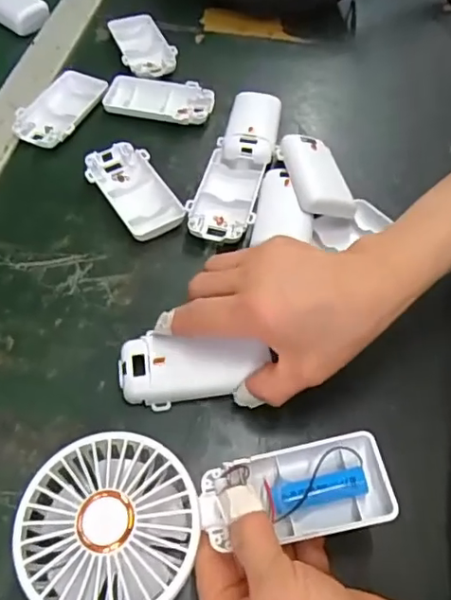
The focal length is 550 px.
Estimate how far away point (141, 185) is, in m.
0.414
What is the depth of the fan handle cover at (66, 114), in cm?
47.4
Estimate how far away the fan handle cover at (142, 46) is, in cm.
52.9
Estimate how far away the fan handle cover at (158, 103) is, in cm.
48.6
